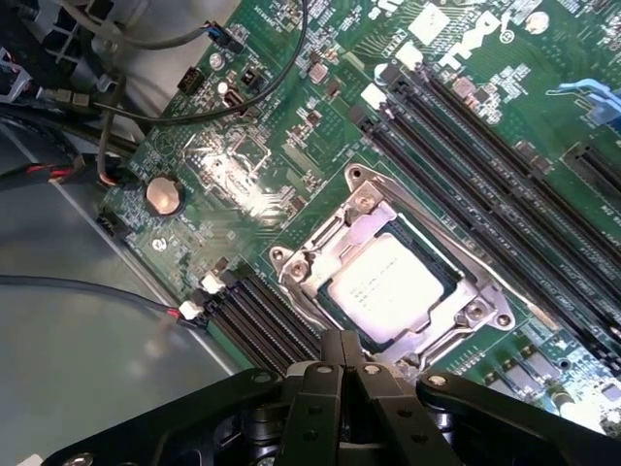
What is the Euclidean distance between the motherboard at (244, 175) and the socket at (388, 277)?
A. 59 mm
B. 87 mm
B
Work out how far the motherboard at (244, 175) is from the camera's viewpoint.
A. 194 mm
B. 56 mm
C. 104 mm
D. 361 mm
A
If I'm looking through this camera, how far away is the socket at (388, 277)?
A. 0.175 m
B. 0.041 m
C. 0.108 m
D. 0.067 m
A
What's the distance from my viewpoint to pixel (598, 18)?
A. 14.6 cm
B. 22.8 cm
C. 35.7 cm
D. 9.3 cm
A
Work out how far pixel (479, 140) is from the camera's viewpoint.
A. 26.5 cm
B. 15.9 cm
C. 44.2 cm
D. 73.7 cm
B
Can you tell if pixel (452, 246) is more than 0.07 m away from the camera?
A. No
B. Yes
B
